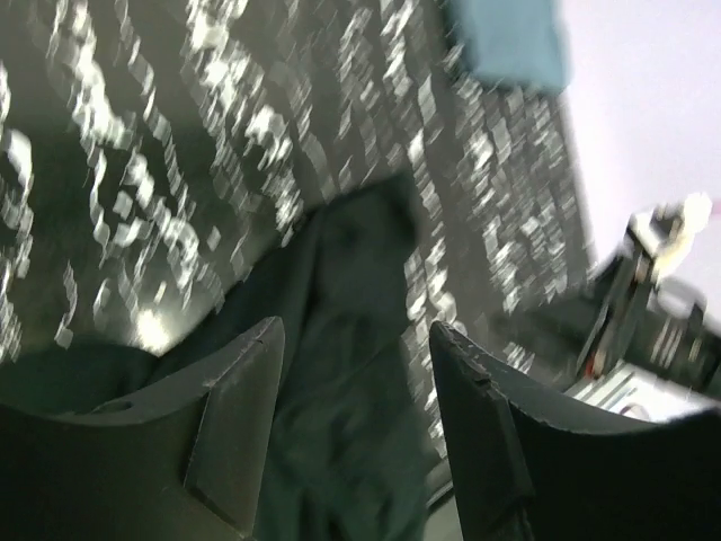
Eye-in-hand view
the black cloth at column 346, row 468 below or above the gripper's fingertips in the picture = below
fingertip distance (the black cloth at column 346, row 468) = 256 mm
